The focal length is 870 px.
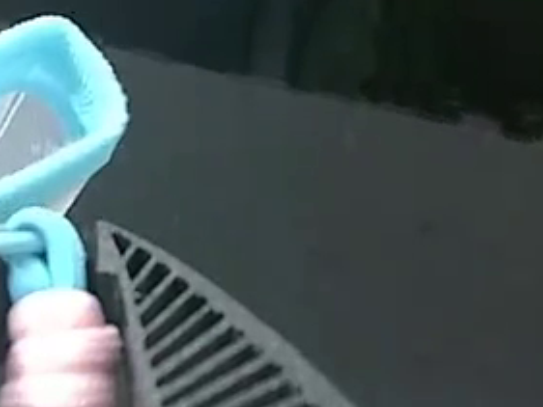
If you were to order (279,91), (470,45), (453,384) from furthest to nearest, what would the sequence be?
(470,45)
(279,91)
(453,384)

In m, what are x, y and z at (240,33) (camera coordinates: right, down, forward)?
(-0.030, -0.173, 0.881)

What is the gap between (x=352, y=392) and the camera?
0.314m

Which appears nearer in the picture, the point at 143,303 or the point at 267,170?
the point at 143,303

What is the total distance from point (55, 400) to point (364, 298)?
243 mm

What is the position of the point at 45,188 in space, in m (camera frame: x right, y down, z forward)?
(-0.038, -0.002, 0.143)

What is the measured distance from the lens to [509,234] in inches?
14.92

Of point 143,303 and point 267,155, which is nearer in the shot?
point 143,303

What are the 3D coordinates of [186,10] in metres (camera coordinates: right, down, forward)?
(-0.083, -0.192, 0.853)

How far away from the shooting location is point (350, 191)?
15.42 inches

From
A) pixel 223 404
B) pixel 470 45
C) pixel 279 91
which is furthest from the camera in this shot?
pixel 470 45

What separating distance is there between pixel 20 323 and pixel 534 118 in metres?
1.579

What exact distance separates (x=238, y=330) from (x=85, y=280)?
3.4 centimetres

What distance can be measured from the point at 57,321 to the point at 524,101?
1.625 metres

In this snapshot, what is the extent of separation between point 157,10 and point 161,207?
51.6 cm

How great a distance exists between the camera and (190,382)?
0.326 ft

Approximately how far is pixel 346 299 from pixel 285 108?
124 millimetres

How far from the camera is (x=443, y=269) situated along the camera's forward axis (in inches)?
14.22

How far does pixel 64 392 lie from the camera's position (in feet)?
0.369

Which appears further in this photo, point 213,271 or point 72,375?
point 213,271

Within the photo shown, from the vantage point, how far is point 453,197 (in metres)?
0.393

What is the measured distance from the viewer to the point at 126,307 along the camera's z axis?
0.371ft

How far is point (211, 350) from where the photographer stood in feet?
0.341
